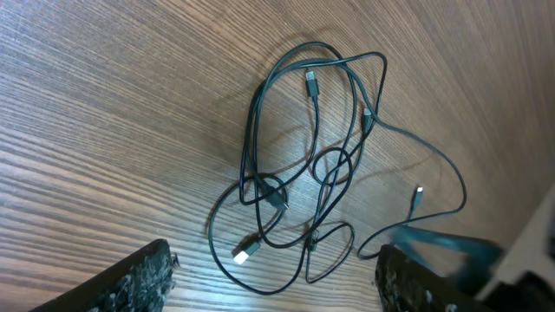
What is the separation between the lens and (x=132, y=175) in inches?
8.75

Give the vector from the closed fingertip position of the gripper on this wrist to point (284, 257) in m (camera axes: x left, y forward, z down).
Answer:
(-0.009, 0.245, 0.089)

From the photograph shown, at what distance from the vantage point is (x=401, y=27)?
304 mm

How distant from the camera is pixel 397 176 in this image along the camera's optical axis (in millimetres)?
395

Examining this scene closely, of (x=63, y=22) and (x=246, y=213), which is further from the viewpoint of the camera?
(x=246, y=213)

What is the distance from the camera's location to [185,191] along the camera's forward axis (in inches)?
9.80

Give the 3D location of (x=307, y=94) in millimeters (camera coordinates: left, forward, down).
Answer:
(-29, 275, -62)

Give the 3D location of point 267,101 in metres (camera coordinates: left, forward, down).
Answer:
(0.010, 0.258, -0.050)

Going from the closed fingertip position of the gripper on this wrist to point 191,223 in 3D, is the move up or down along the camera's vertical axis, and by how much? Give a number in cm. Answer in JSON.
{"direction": "down", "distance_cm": 2.8}

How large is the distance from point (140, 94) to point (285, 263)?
9.86 inches

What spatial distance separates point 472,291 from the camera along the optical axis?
0.738 ft

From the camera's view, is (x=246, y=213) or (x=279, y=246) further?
(x=279, y=246)

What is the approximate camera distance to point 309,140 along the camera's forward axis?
11.67 inches

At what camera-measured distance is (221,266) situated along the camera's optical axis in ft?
0.966

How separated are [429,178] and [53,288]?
474 millimetres

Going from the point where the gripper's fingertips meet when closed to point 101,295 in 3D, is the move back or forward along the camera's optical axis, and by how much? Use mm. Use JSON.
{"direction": "back", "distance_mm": 35}

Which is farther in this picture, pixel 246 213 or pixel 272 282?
pixel 272 282

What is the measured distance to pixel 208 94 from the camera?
22.9 centimetres

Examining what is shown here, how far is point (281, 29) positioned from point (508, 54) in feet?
1.303

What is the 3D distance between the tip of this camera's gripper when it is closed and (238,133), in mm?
172

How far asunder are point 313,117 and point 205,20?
0.443 feet

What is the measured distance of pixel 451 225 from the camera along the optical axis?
1.752ft

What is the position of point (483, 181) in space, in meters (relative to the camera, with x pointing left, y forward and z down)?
(-0.394, 0.533, 0.047)

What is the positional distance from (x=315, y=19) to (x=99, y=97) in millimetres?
187

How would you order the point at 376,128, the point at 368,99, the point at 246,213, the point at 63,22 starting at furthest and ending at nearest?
the point at 376,128, the point at 368,99, the point at 246,213, the point at 63,22

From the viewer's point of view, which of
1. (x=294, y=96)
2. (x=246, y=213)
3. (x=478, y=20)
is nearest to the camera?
(x=294, y=96)

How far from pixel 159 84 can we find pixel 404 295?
0.667 feet
